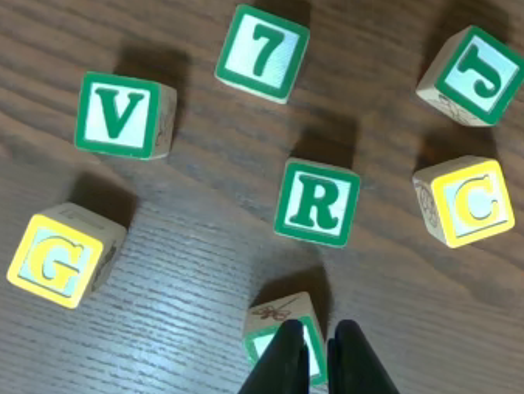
<question>What's the yellow block at <470, 188>'s width, in inches?</question>
<answer>1.2 inches</answer>
<question>What's the green-framed cube at <267, 41>'s width, in inches?</question>
<answer>1.2 inches</answer>
<question>The green block at <126, 115> is how far from the camera, in inches?</question>
<answer>7.6 inches</answer>
<question>How much distance separates the camera from the green-topped cube at <476, 72>, in inches?</question>
<answer>7.8 inches</answer>
<question>From this vantage point, how far off is the green-framed cube at <267, 41>, in inches?</question>
<answer>7.6 inches</answer>
